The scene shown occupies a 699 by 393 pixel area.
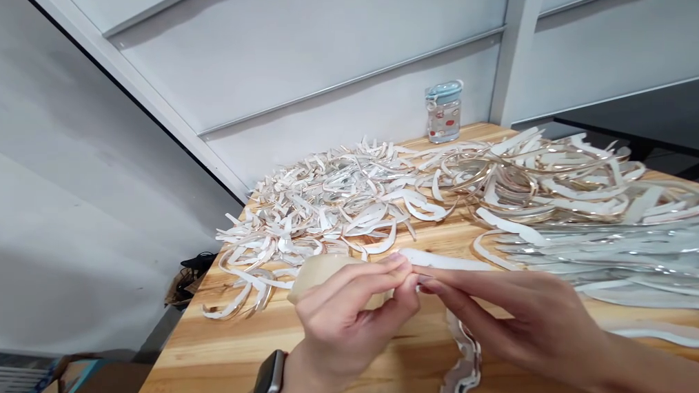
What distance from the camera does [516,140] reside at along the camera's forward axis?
38.4 centimetres

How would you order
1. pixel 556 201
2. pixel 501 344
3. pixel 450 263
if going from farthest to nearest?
pixel 556 201
pixel 450 263
pixel 501 344

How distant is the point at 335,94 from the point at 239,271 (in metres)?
0.664

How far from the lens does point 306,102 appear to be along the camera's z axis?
2.219 feet

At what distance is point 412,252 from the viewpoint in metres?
0.216

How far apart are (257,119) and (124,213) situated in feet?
3.407

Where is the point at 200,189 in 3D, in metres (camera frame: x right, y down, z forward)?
(-0.835, -0.051, 1.143)

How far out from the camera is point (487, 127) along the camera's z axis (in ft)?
2.365

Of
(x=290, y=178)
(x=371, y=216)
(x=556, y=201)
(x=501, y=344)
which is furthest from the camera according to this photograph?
(x=290, y=178)

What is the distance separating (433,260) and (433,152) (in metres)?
0.488

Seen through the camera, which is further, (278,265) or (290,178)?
(290,178)

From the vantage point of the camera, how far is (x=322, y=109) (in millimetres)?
702

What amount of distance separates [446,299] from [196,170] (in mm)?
1344

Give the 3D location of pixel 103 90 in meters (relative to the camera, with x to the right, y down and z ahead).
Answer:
(-1.033, -0.596, 0.861)

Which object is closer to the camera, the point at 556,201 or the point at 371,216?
the point at 556,201

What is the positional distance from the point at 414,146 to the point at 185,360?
797 mm

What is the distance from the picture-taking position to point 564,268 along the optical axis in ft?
0.841

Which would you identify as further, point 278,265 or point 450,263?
point 278,265

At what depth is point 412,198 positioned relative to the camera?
44.5cm

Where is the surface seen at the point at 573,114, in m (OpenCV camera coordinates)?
(0.575, -0.280, 0.672)

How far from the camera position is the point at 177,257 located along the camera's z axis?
1.167 meters

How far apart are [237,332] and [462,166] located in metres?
0.553

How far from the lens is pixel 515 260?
0.284m
